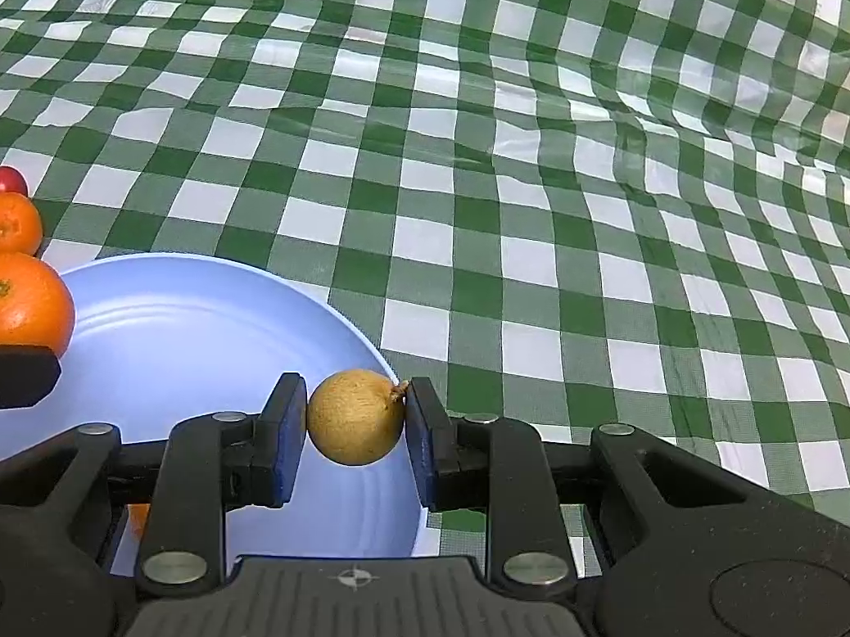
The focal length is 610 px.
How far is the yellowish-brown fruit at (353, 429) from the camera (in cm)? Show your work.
True size ≈ 2.3 cm
Edges: (352, 465), (357, 369)
Apparent size = √((357 − 352)² + (465 − 369)²) = 96 px
Depth = focal length × true size / apparent size = 610 × 2.3 / 96 = 14.6 cm
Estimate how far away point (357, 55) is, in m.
0.462
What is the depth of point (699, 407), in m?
0.282
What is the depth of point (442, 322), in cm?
30.2
